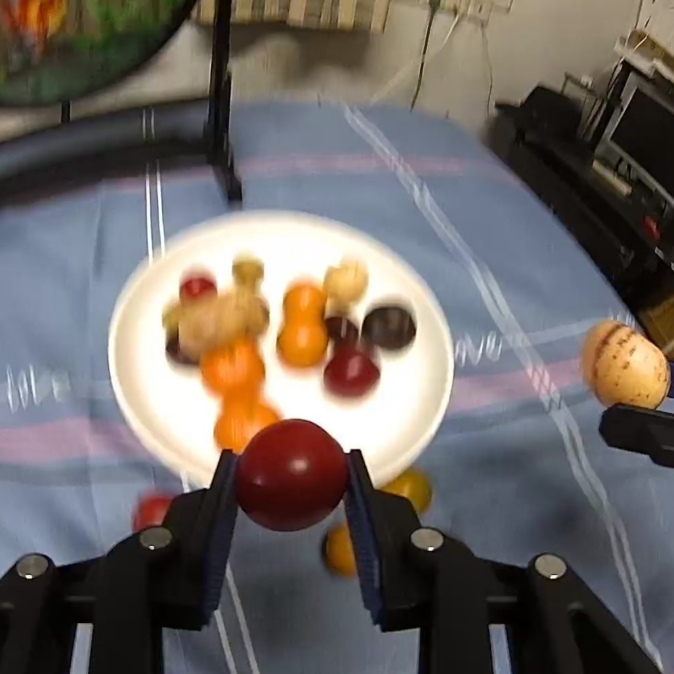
For my lab report, what is the width of the dark red round fruit at column 290, row 473 (mm)? Close to 29 mm.
What's the z-distance of the white plate at column 398, row 426 from the camera (mm)? Maybe 283 mm.
Which lies at a shorter distance from the camera: the dark red round fruit at column 290, row 473 or the blue striped cloth at column 19, row 439? That's the dark red round fruit.
